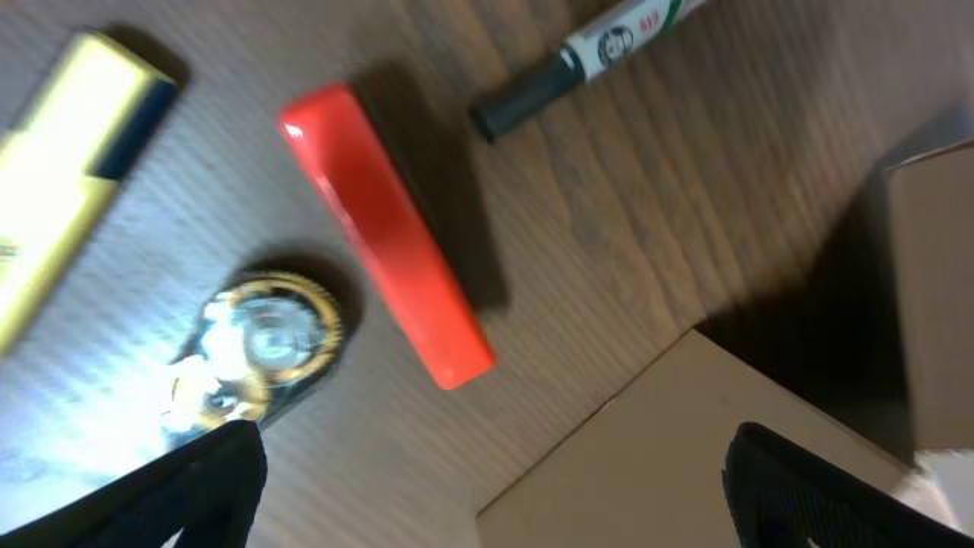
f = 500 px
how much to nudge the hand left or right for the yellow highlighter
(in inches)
left by 4
